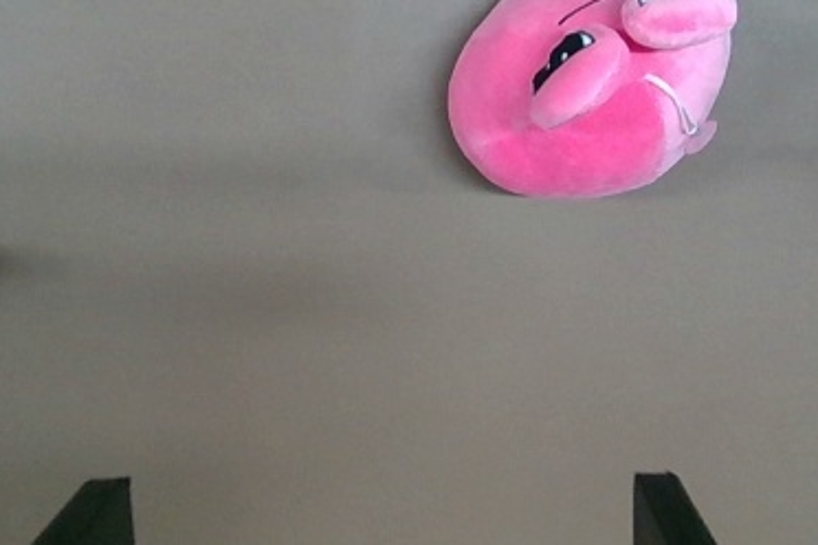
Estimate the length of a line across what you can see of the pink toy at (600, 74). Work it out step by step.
Real size ~ 17.6 cm
Endpoints: (451, 74), (724, 74)
Size in pixels = 724 - 451 = 273 px
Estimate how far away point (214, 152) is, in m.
0.635
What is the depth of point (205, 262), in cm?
64.7
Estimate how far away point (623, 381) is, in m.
0.670
